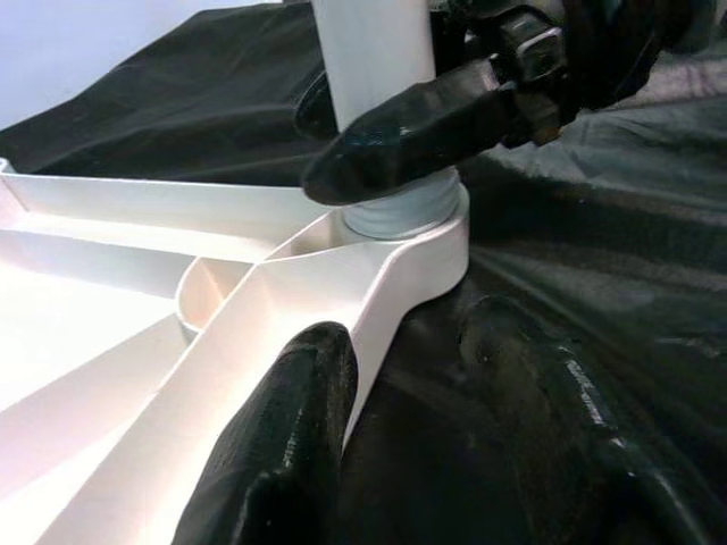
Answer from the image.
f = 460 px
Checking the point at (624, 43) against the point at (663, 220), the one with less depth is the point at (624, 43).
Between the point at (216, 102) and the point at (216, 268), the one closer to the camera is the point at (216, 268).
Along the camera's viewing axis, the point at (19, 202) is 0.33 meters out.
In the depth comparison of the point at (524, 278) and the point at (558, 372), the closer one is the point at (558, 372).
